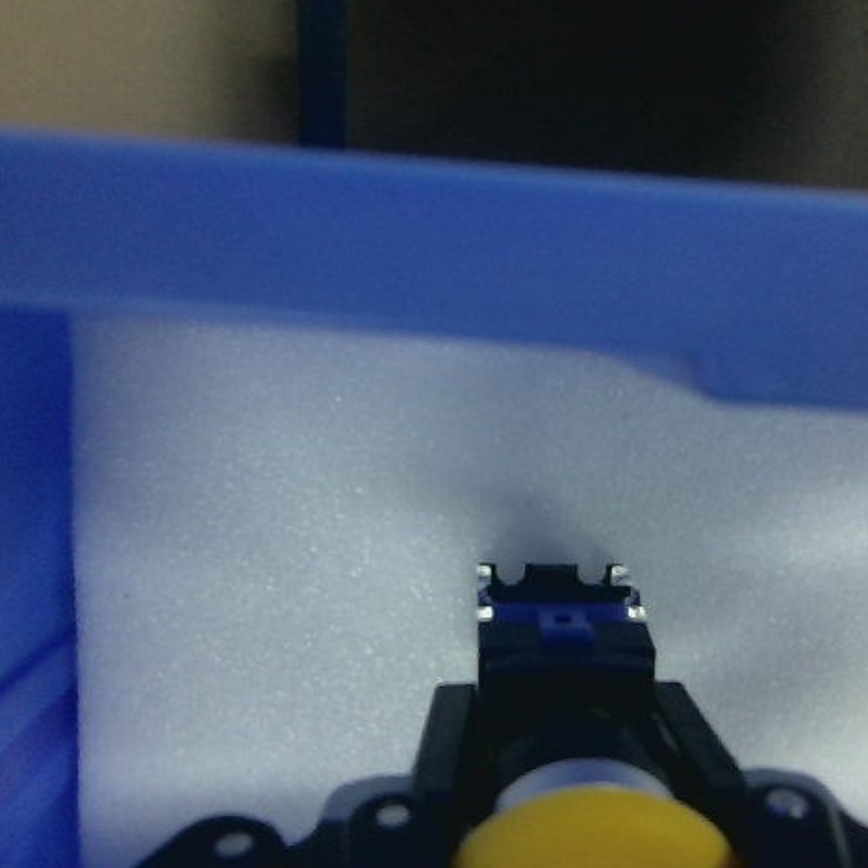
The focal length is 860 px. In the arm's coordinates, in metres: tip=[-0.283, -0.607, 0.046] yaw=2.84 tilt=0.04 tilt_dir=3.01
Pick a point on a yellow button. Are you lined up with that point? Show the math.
Yellow button: pixel (592, 835)
Going straight down, the gripper lands at: (548, 690)
Gap right in the picture: about -0.001 m
Gap up in the picture: about 0.013 m, ignoring height (the point only appears below the landing spot because of the viewpoint)
Picture right, in the arm's axes = (cos(yaw), sin(yaw)) = (cos(2.84), sin(2.84)) = (-0.955, 0.297)
Picture up, in the arm's axes = (-sin(yaw), cos(yaw)) = (-0.297, -0.955)
Move = gap right * picture right + gap up * picture up = -0.001 * (-0.955, 0.297) + 0.013 * (-0.297, -0.955) = (-0.003, -0.013) m
Goal = tip + move = (-0.283, -0.607) + (-0.003, -0.013) = (-0.286, -0.620) m
Length of the move = sqrt((-0.003)^2 + (-0.013)^2) = 0.013 m
Lined up (within 0.02 m)? 0.013 < 0.02, so yes
